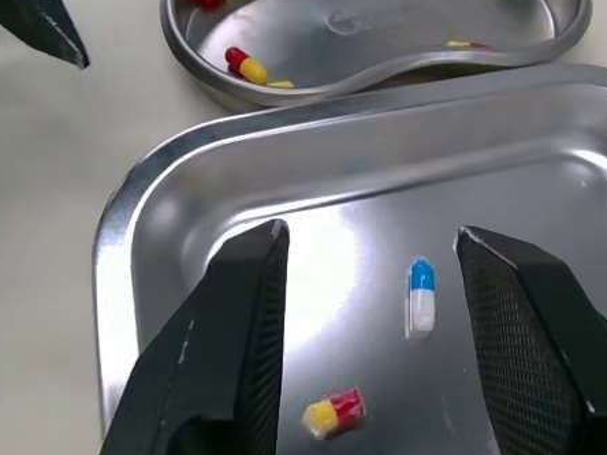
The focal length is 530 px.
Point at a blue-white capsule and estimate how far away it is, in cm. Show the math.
Position in the image: (421, 278)
Opposite edges: (420, 258), (420, 336)
Apparent size = 336 - 258 = 78 px
Actual size ≈ 2.5 cm
Distance from the camera = focal length × actual size / apparent size = 530 × 2.5 / 78 = 17.0 cm
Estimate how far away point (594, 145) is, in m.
0.203
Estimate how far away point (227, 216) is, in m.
0.182
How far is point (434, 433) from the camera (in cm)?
15.2
